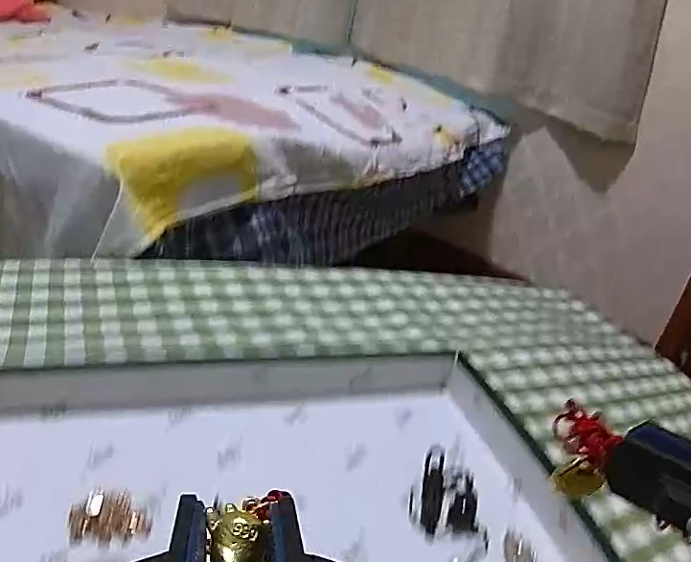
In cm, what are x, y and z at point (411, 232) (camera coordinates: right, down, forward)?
(22.3, -16.4, 198.0)

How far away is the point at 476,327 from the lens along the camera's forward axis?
1.879ft

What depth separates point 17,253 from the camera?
0.600 m

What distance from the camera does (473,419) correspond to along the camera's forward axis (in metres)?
0.398

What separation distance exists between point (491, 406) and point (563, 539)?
105mm

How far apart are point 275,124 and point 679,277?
1409 millimetres

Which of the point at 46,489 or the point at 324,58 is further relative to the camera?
the point at 324,58

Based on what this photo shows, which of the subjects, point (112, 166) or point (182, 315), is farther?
point (112, 166)

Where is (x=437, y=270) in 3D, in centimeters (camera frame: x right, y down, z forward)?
(30.7, -3.8, 196.4)

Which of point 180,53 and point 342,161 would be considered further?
point 180,53

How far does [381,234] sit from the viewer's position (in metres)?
1.211

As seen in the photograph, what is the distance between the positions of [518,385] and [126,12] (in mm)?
2414

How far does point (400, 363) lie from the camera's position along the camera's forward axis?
40.5 centimetres

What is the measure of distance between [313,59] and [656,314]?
4.256 feet

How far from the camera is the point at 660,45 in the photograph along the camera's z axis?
1.448 metres

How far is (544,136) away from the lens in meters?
1.696

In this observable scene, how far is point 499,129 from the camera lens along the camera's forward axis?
1666 mm
